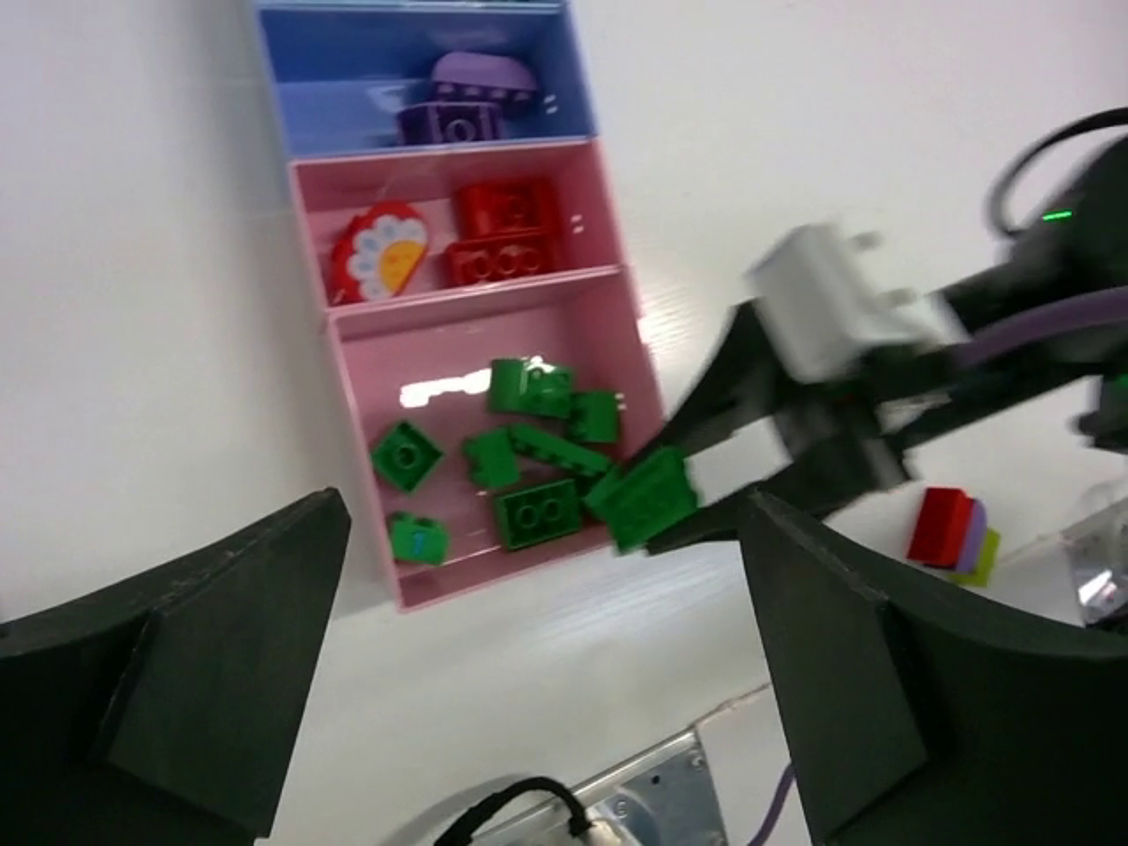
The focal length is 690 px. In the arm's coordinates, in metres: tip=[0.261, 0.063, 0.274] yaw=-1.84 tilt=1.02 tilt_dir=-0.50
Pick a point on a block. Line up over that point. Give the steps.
Block: at (406, 457)
Where the gripper would land: (395, 502)
Offset right in the image: about 0.004 m
Offset up in the image: about 0.025 m
Image right, in the arm's axes = (cos(yaw), sin(yaw)) = (cos(-1.84), sin(-1.84)) = (-0.266, -0.964)
Image up, in the arm's axes = (-sin(yaw), cos(yaw)) = (0.964, -0.266)
Move = offset right * image right + offset up * image up = 0.004 * (-0.266, -0.964) + 0.025 * (0.964, -0.266) = (0.023, -0.011) m
Goal = tip + move = (0.261, 0.063) + (0.023, -0.011) = (0.284, 0.052) m
Distance to move = sqrt(0.023^2 + (-0.011)^2) = 0.025 m
Lined up before moving (within 0.02 m)? 0.025 >= 0.02, so no
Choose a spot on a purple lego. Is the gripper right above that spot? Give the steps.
Purple lego: at (429, 122)
Where the gripper would land: (395, 502)
Offset right in the image: about 0.008 m
Offset up in the image: about 0.208 m
Image right, in the arm's axes = (cos(yaw), sin(yaw)) = (cos(-1.84), sin(-1.84)) = (-0.266, -0.964)
Image up, in the arm's axes = (-sin(yaw), cos(yaw)) = (0.964, -0.266)
Move = offset right * image right + offset up * image up = 0.008 * (-0.266, -0.964) + 0.208 * (0.964, -0.266) = (0.198, -0.063) m
Goal = tip + move = (0.261, 0.063) + (0.198, -0.063) = (0.459, 0.000) m
Distance to move = sqrt(0.198^2 + (-0.063)^2) = 0.208 m
Lined up (within 0.02 m)? 0.208 >= 0.02, so no
